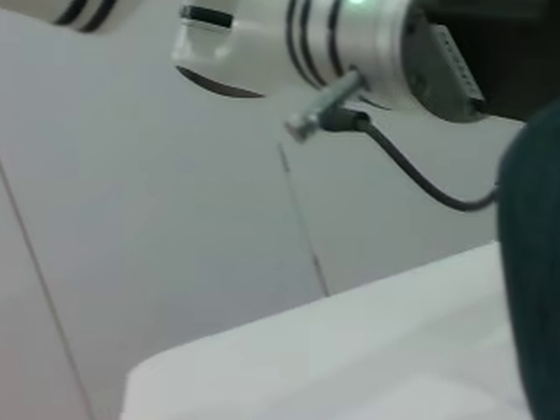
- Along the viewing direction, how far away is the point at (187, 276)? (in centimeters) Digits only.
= 145.7
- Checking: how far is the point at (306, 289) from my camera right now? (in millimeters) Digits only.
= 1460
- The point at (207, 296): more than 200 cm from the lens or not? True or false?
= false
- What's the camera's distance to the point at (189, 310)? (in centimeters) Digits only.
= 146.9
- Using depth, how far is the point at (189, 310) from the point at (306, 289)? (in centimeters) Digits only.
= 16.1
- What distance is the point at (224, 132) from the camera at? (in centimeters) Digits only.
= 141.0
